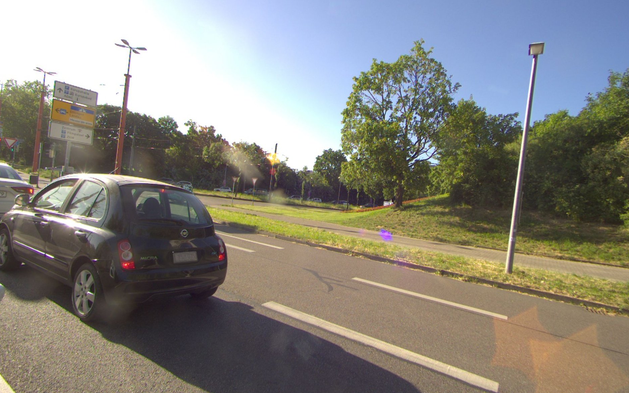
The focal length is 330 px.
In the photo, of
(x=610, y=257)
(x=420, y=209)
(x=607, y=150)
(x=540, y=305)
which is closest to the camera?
(x=540, y=305)

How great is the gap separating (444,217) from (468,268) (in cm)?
1105

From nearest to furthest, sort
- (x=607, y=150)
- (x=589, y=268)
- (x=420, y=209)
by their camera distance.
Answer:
(x=589, y=268), (x=607, y=150), (x=420, y=209)

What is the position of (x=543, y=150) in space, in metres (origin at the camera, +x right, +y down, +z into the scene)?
(13.99, -2.72, 20.24)

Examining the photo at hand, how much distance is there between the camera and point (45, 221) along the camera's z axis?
13.1ft

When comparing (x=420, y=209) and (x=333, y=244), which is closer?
(x=333, y=244)

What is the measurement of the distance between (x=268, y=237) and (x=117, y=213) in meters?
9.28

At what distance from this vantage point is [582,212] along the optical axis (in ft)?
54.2

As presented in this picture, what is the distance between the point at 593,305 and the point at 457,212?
43.3 feet

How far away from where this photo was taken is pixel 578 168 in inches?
721

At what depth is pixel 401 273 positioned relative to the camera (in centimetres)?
868

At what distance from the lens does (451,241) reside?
1609 centimetres

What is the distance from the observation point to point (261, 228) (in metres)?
13.7

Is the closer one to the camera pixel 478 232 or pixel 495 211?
pixel 478 232

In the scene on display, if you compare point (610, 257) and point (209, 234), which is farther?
point (610, 257)

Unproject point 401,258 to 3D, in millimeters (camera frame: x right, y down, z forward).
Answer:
(2670, 1847, 10136)

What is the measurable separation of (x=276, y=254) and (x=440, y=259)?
17.3ft

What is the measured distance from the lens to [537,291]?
7978 mm

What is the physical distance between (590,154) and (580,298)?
15.5 m

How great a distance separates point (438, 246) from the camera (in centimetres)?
1459

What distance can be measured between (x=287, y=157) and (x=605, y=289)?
56998mm

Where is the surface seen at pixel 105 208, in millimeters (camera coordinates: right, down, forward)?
(-2703, 155, 4282)

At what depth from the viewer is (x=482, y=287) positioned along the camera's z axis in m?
8.17
